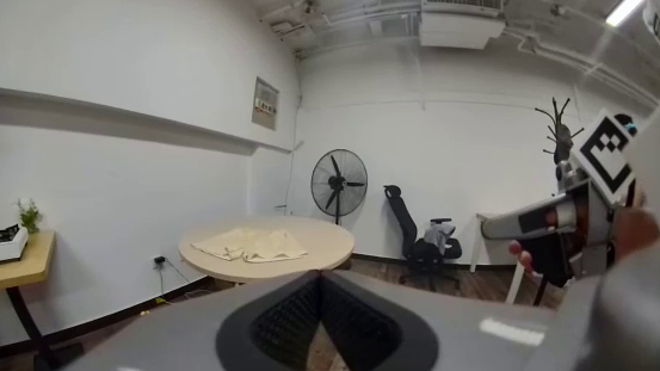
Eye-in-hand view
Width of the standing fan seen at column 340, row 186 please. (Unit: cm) Approximately 72.8 centimeters.
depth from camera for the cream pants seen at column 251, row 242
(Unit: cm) That's 80.9 centimeters.
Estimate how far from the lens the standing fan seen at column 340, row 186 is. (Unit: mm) The camera is 1954 millimeters from the standing fan seen at column 340, row 186.
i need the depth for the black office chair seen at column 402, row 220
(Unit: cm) 166.6 centimeters.
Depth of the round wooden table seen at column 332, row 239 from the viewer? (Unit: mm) It's 949 millimeters away.
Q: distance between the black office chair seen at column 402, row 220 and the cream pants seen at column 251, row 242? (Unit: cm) About 142.3 centimeters, straight-line.
